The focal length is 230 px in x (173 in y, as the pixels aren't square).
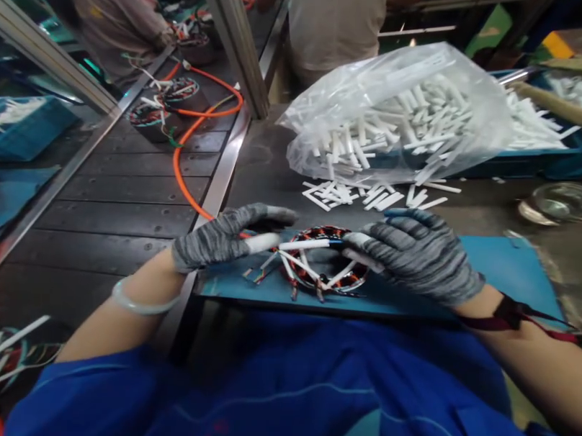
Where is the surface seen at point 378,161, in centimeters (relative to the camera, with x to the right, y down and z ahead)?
(15.3, -13.3, 40.1)

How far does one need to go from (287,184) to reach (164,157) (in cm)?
37.5

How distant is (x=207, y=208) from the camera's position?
0.486 meters

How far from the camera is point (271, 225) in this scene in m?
0.335

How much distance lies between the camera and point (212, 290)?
1.274ft

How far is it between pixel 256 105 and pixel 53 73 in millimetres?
606

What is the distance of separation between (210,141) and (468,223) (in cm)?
64.3

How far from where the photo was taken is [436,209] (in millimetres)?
426

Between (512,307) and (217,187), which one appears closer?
(512,307)

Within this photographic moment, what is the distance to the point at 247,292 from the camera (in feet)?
1.257

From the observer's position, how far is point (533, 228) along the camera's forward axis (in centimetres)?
40.5

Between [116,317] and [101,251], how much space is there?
13.09 inches

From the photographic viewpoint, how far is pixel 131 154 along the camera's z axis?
625 millimetres

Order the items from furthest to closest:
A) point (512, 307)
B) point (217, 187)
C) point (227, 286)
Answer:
point (217, 187)
point (227, 286)
point (512, 307)

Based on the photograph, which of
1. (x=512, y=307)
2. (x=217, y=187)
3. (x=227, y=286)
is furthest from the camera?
(x=217, y=187)

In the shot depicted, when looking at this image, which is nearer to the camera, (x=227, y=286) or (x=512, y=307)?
(x=512, y=307)

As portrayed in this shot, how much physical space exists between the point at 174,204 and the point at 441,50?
1.831ft

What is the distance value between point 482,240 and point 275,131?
1.763 feet

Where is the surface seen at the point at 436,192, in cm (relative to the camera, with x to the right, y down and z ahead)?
(28.0, -6.7, 45.3)

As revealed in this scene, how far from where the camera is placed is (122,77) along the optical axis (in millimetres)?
1171

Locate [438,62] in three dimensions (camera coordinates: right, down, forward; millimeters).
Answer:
(166, -234, 253)

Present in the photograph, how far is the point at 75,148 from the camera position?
2.239 ft
